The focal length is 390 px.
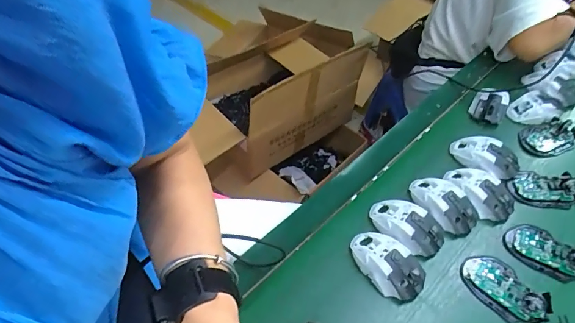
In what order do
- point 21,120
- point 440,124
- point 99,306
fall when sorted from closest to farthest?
1. point 21,120
2. point 99,306
3. point 440,124

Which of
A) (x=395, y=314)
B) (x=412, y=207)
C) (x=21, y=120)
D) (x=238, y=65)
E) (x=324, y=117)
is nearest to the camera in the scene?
(x=21, y=120)

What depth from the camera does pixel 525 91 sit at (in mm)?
777

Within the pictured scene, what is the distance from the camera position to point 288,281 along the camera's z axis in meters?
0.594

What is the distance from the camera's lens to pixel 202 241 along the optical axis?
0.339m

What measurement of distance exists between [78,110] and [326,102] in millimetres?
1243

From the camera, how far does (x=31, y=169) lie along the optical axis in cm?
18.6

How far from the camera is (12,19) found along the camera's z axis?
146 millimetres

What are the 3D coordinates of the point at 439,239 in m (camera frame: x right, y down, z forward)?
(0.227, 0.117, 0.581)

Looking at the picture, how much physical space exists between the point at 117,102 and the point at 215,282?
0.167m

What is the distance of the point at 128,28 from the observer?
200mm

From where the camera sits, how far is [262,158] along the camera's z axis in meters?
1.384

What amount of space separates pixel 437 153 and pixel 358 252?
27.4 cm

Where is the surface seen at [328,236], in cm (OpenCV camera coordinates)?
(6.5, 12.0, 62.6)

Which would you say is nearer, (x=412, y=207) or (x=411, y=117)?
(x=412, y=207)

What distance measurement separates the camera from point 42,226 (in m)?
0.203

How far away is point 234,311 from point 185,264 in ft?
0.172

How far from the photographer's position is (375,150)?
0.705 meters

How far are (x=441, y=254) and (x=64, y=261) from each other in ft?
1.677

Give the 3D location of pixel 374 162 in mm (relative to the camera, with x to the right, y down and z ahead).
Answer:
(153, 2, 686)

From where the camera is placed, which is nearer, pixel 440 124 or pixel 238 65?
pixel 440 124

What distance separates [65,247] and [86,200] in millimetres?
28

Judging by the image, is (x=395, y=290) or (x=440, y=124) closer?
(x=395, y=290)
